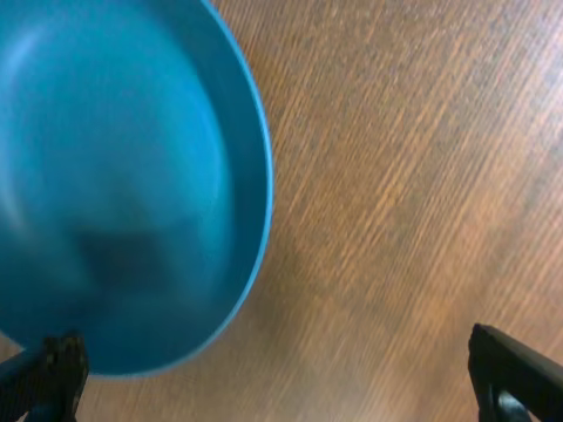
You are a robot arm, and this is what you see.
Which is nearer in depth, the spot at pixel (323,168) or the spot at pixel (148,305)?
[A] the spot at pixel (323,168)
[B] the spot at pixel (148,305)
[A]
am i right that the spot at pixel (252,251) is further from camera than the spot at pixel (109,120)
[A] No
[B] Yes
[A]
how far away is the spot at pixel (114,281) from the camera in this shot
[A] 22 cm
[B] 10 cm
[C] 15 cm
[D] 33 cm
[A]
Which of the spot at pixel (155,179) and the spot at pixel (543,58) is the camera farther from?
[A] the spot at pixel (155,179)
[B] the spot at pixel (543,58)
[A]
